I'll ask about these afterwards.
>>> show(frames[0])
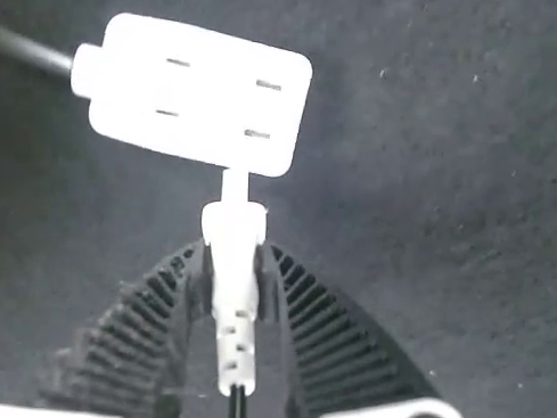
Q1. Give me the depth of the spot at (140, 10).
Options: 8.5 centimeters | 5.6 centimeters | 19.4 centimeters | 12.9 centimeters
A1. 12.9 centimeters

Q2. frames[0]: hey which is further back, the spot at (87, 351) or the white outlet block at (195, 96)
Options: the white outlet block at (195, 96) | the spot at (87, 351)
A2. the white outlet block at (195, 96)

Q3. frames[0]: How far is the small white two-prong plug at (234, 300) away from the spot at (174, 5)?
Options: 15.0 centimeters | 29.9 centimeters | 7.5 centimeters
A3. 7.5 centimeters

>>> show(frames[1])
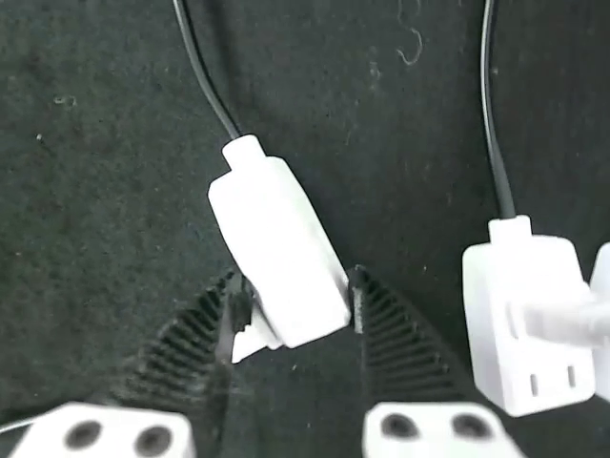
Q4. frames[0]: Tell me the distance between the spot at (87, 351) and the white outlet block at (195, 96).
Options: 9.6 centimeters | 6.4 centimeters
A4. 6.4 centimeters

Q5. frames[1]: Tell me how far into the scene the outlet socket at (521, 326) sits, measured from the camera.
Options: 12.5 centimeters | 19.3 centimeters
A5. 12.5 centimeters

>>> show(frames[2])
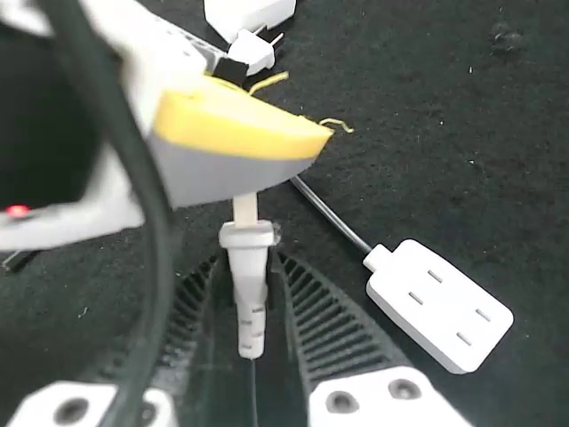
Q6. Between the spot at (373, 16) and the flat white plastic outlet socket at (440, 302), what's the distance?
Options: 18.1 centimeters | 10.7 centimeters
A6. 18.1 centimeters

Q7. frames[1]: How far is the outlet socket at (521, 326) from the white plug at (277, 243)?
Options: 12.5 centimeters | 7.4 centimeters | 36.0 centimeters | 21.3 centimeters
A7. 7.4 centimeters

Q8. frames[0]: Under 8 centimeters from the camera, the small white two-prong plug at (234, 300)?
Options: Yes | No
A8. No

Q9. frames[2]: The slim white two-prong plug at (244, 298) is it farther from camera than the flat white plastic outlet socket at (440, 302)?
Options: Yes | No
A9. No

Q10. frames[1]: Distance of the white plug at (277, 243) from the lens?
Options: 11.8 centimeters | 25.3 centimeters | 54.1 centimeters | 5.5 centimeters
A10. 11.8 centimeters

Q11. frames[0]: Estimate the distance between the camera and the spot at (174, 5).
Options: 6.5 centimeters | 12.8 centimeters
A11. 12.8 centimeters

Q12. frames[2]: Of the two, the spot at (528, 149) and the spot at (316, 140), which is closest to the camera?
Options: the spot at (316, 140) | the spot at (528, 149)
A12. the spot at (316, 140)

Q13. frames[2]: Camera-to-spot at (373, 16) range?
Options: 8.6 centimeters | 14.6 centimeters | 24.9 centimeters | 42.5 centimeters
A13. 24.9 centimeters

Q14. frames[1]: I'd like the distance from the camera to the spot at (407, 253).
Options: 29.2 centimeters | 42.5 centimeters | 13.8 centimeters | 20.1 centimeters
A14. 13.8 centimeters

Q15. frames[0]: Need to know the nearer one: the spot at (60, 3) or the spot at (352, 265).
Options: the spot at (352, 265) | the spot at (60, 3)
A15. the spot at (60, 3)

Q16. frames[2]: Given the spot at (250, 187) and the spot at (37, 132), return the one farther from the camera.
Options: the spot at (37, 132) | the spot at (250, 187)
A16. the spot at (250, 187)

